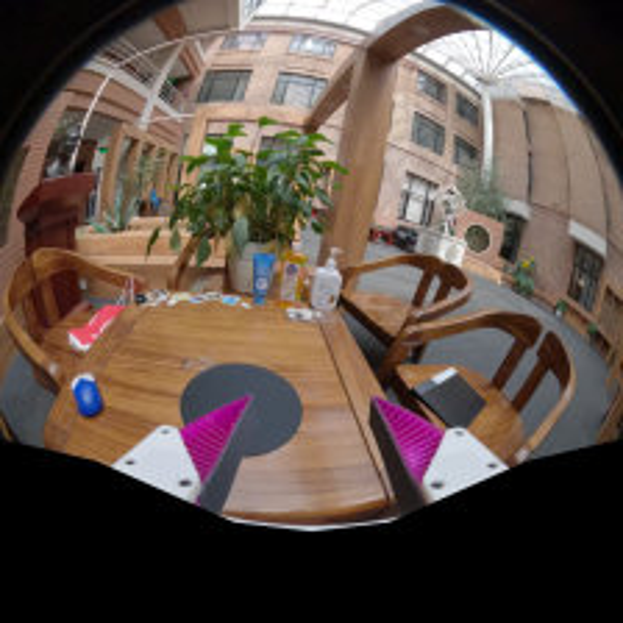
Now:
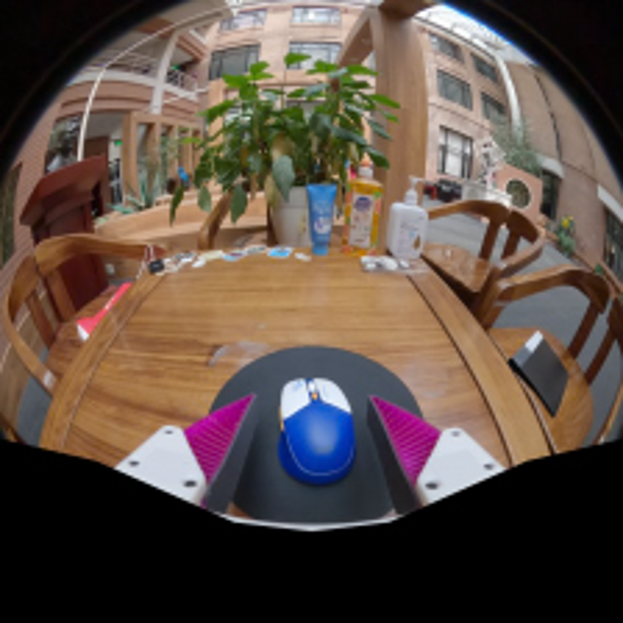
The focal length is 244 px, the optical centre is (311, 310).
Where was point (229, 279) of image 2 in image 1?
[194, 317]
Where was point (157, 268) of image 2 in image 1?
[140, 300]
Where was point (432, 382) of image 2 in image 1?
[313, 389]
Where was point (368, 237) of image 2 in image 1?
[294, 294]
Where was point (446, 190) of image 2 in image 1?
[403, 237]
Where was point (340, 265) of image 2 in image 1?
[272, 313]
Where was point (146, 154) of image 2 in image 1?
[125, 171]
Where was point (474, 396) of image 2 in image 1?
[341, 399]
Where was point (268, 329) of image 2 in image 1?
[217, 352]
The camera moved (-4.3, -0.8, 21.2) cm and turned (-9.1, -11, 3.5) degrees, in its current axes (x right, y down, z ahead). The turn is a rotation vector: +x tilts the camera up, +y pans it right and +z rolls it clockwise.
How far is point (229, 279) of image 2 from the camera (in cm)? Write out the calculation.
Same point in image 1: (194, 317)
Lens distortion: too large to triangulate
Depth ≈ 44.4 cm
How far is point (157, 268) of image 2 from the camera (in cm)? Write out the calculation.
Same point in image 1: (140, 300)
Lens distortion: too large to triangulate
Depth ≈ 46.7 cm
